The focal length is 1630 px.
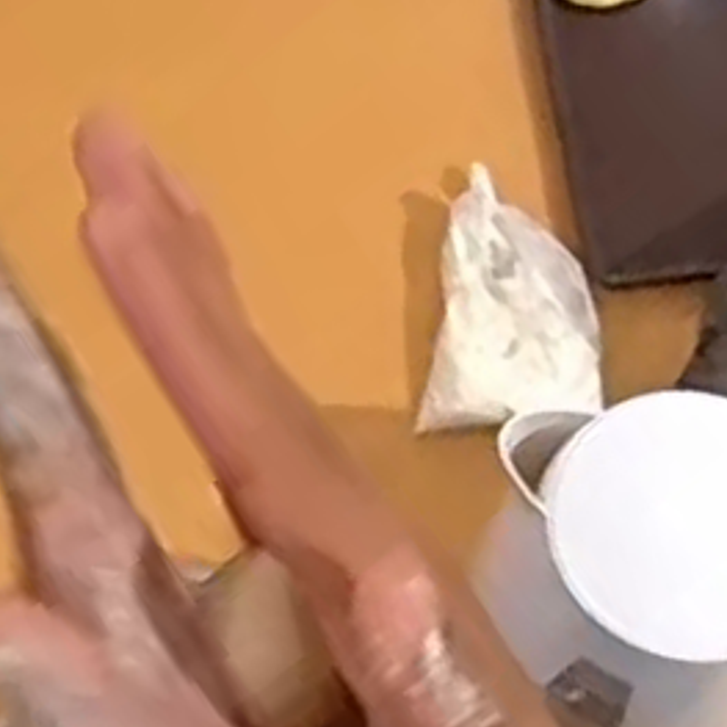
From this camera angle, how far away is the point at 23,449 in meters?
0.296

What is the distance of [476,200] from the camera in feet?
2.788

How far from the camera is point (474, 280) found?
839 mm

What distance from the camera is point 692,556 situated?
0.607m

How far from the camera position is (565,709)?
72.1 cm

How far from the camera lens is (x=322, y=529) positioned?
27.8cm

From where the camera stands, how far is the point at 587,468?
2.037ft

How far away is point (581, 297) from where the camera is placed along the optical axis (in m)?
0.837
